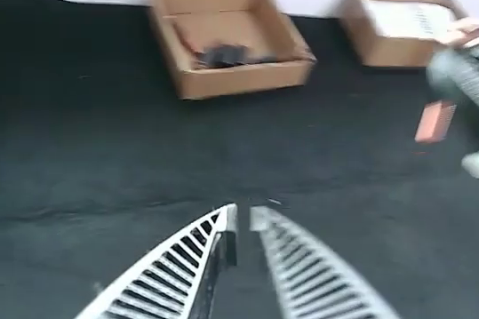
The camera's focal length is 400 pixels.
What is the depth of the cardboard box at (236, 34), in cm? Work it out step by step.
Actual size: about 15.9 cm
Opposite edges: (162, 45), (295, 27)
Apparent size = sqrt((295 - 162)^2 + (45 - 27)^2) = 134 px
Depth = focal length * actual size / apparent size = 400 * 15.9 / 134 = 47.5 cm
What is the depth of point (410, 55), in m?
0.56
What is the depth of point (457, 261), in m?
0.40
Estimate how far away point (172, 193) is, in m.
0.36
